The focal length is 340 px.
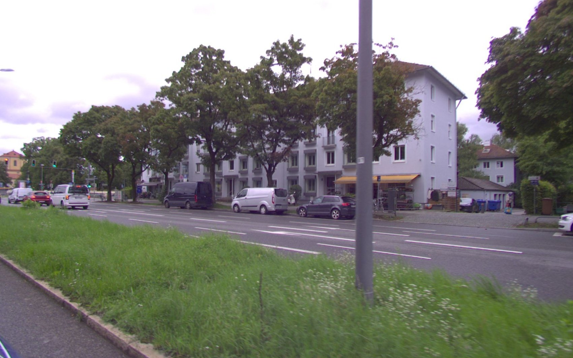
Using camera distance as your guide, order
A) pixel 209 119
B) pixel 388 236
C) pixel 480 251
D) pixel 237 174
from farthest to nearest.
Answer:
pixel 237 174
pixel 209 119
pixel 388 236
pixel 480 251

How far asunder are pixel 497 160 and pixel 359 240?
67.8 metres

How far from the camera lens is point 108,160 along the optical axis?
3999cm

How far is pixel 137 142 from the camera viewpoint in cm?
3753

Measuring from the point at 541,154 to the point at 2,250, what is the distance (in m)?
39.9

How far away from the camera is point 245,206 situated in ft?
83.5

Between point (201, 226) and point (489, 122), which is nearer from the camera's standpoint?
point (201, 226)

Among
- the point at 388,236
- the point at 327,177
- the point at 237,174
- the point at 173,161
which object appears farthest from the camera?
the point at 237,174

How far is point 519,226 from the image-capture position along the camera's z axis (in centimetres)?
1684

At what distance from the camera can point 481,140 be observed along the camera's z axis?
6306 cm

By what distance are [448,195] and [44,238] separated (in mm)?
27876

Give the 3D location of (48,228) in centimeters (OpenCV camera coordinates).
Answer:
(-706, 142, 959)

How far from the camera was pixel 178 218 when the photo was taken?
19806 mm

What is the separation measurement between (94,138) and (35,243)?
38902 mm

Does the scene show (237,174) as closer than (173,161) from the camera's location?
No

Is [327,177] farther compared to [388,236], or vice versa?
[327,177]

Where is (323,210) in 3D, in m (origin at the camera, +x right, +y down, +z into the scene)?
(2.30, 1.93, 20.95)

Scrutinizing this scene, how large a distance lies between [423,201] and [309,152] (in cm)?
1256

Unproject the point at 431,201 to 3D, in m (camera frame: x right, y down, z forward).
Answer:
(12.29, 1.92, 29.28)

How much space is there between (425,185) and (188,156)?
115 ft

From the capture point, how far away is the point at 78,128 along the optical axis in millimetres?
44340

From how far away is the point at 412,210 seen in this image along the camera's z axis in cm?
2758

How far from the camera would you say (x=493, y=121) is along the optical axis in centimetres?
2186
